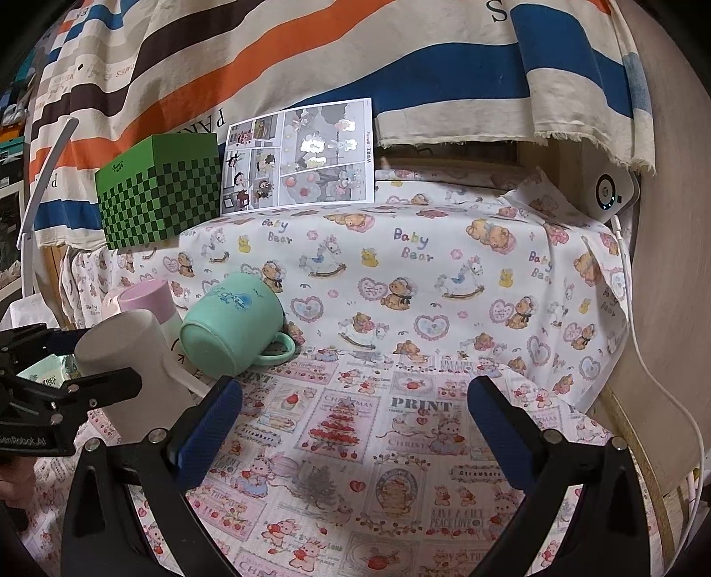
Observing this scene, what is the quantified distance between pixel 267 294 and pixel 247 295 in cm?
2.5

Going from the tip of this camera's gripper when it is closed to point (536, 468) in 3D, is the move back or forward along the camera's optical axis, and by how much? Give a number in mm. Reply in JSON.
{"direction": "back", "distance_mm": 77}

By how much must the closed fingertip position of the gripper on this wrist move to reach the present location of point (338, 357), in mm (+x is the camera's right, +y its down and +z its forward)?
(-20, 28, 168)

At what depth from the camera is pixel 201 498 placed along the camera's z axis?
134mm

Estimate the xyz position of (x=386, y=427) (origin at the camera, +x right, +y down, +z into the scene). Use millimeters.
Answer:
(25, 105, 205)

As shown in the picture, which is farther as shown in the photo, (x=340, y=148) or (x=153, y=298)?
(x=340, y=148)

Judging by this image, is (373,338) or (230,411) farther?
(373,338)

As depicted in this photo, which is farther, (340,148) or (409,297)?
(340,148)

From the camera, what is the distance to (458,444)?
0.18 metres

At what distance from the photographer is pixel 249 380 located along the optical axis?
26.2cm

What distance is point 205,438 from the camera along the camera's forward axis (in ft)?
0.23

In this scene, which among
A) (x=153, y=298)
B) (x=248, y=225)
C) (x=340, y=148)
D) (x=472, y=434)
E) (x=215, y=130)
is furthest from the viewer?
(x=215, y=130)

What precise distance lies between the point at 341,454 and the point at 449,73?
357 millimetres

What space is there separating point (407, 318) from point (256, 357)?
160 millimetres

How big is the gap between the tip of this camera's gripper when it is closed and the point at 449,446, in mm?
117

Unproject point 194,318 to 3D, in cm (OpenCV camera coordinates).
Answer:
(-15.1, 1.8, 22.5)

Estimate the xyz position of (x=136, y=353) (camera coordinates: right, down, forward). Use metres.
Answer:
(-0.135, 0.033, 0.126)

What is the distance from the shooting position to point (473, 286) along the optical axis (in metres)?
0.24

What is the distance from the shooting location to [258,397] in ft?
0.79

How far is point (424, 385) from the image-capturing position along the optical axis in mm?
247

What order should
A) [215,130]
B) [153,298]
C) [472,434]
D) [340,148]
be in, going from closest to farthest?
[472,434] < [153,298] < [340,148] < [215,130]

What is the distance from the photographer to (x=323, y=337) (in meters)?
0.31

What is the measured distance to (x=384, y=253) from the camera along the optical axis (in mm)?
244

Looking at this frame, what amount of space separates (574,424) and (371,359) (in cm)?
22.6

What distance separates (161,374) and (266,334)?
13.7 cm

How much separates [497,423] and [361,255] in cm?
19.6

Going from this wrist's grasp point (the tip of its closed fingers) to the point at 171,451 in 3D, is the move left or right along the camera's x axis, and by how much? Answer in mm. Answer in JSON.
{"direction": "left", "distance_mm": 54}
